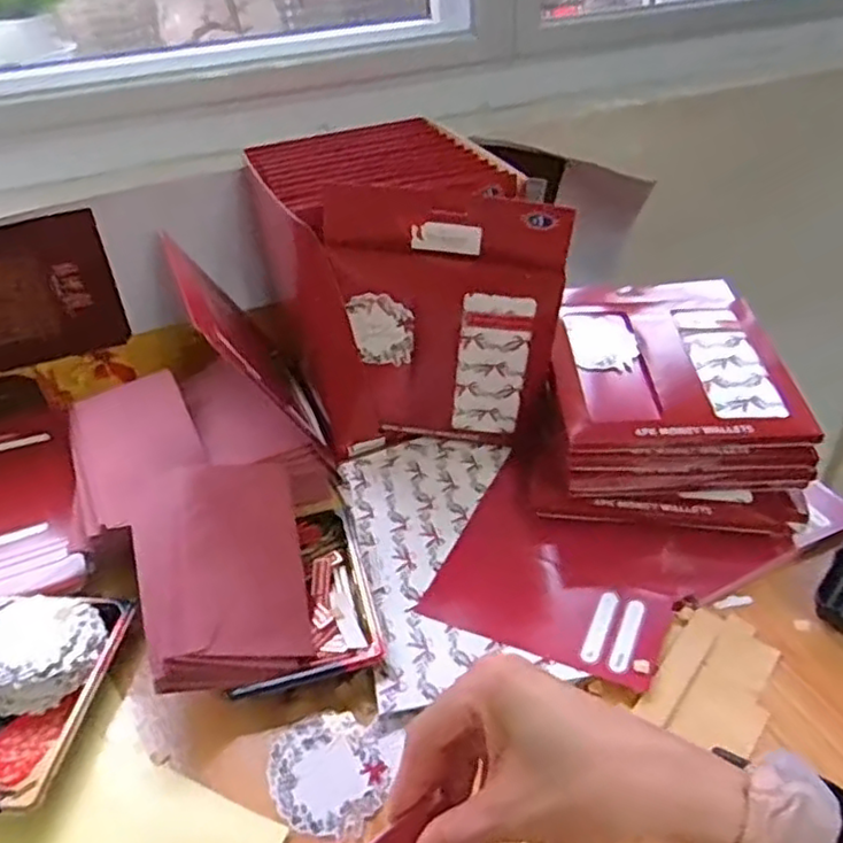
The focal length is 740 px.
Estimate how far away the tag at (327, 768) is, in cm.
46.9
